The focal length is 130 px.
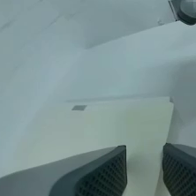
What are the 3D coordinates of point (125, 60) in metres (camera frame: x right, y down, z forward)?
(0.074, -0.108, 0.370)

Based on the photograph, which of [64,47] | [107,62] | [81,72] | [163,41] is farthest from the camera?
[64,47]

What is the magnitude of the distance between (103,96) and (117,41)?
28.8 centimetres

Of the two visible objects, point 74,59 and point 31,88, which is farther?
point 74,59

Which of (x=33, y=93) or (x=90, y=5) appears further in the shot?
(x=90, y=5)

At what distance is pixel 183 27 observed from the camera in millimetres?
290

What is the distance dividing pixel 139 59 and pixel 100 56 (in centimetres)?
21.4

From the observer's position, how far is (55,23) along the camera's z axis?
1.898 ft

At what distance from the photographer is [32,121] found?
0.54m

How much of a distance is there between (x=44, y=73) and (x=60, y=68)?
0.250 feet

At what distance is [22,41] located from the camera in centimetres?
50.8

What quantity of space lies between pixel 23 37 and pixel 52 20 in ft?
0.51

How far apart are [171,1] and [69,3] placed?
1788mm

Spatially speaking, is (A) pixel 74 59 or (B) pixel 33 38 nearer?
(B) pixel 33 38

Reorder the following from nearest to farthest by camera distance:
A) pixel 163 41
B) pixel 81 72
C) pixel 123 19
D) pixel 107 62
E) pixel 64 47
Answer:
pixel 163 41 → pixel 107 62 → pixel 81 72 → pixel 64 47 → pixel 123 19

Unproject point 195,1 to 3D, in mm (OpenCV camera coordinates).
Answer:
(84, -90, 80)

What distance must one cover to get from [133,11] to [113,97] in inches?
38.31

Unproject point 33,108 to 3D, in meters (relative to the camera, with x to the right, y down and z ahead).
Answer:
(-0.258, 0.043, 0.552)

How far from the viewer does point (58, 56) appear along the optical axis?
1.990 ft

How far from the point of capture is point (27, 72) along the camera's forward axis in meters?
0.53

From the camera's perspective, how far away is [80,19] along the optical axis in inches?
25.72

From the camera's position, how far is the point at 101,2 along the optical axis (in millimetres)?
733

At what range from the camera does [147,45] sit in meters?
0.34
